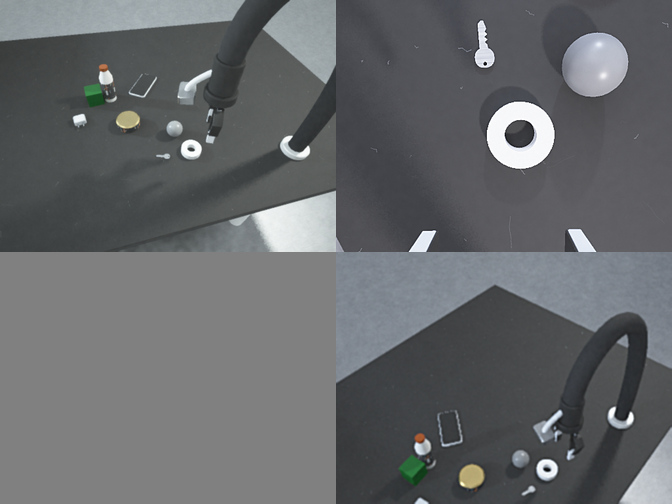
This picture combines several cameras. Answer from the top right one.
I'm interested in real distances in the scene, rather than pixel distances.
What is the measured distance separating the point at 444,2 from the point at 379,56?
86 millimetres

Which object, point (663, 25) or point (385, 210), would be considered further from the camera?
point (385, 210)

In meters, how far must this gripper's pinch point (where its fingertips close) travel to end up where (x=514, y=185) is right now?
0.139

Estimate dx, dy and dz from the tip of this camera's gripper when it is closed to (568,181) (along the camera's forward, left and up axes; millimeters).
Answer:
(138, -71, 2)

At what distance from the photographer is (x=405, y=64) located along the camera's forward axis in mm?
250

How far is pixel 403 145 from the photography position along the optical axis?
0.850ft

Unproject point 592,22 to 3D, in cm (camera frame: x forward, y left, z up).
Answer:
(24.5, -8.9, 10.5)

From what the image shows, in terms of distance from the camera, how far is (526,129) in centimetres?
25.7

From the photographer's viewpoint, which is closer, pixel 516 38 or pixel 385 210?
pixel 516 38

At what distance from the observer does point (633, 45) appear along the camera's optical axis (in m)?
0.248

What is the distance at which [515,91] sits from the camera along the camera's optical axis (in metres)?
0.253

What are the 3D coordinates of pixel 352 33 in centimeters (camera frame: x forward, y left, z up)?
(24.6, 15.4, 9.4)

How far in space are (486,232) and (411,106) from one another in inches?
6.32

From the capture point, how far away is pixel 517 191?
26.5cm

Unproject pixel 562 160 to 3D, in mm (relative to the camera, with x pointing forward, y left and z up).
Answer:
(261, -63, -37)

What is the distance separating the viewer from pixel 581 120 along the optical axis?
25.6cm

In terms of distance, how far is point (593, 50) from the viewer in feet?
0.643

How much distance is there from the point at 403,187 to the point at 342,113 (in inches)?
3.98

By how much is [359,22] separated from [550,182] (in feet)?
0.850

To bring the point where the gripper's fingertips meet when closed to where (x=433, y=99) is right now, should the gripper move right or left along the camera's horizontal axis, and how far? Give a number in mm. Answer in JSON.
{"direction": "left", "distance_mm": 73}

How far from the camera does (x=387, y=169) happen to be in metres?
0.262

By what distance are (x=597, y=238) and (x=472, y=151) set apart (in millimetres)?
170

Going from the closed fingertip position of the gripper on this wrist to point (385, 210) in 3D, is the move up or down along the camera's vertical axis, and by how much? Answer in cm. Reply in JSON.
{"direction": "down", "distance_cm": 3.1}

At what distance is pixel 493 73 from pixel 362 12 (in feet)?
0.473
